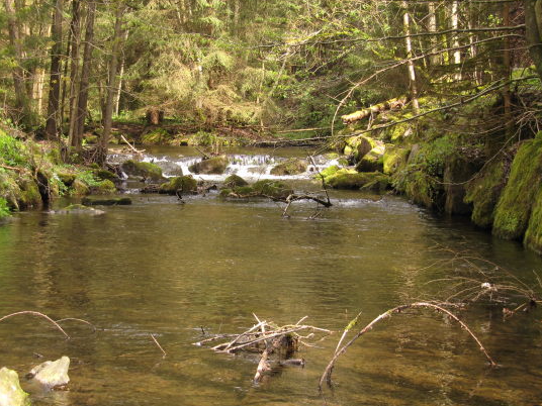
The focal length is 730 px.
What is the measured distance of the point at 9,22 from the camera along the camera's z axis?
20.6m

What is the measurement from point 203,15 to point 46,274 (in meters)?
27.2

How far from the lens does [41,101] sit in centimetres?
2930

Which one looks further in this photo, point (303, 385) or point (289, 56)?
point (289, 56)

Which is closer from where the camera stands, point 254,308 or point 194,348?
point 194,348

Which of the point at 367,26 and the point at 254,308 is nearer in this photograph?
the point at 254,308

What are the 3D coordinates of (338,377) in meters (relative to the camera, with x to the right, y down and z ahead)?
(0.52, 1.35, 5.65)

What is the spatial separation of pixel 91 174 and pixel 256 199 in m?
4.79

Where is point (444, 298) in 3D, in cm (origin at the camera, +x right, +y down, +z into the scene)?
(197, 109, 837)

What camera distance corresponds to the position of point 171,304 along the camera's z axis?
7.83 m

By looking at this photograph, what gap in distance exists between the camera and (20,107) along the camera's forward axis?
840 inches

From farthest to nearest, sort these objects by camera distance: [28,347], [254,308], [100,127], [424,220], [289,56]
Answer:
[100,127] → [424,220] → [289,56] → [254,308] → [28,347]

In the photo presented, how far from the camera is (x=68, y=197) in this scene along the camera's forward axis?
57.9 feet

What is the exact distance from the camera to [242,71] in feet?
115

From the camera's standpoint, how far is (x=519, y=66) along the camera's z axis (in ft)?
49.6

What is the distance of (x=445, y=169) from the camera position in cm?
1636

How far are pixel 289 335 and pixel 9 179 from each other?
10507 mm

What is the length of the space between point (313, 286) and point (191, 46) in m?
26.1

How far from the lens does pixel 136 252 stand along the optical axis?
10886 millimetres

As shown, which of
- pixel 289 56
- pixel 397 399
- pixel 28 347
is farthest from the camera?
pixel 289 56

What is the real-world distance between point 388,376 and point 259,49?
6.63 m

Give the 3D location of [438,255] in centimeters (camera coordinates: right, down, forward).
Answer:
(254, 79, 1114)

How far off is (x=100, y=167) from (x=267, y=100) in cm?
1422
